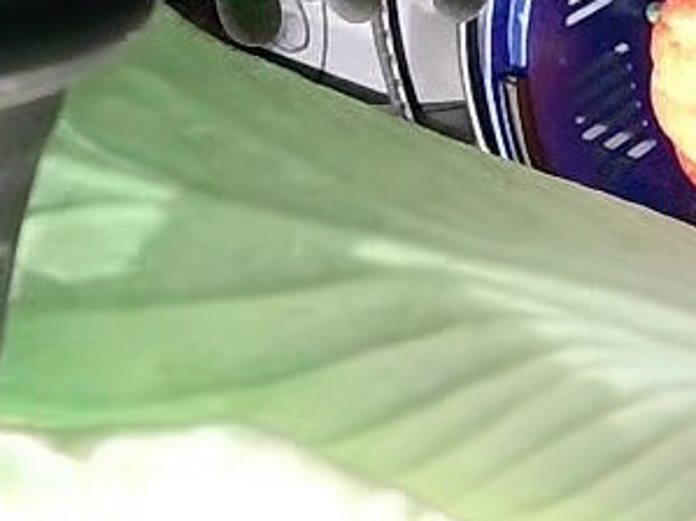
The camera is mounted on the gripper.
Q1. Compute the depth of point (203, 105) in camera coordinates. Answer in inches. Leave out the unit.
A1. 4.6

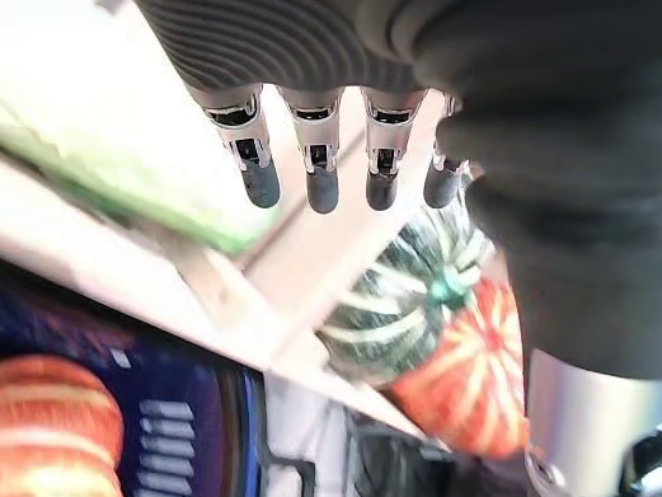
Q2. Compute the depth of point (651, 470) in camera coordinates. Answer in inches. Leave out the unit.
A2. 2.2

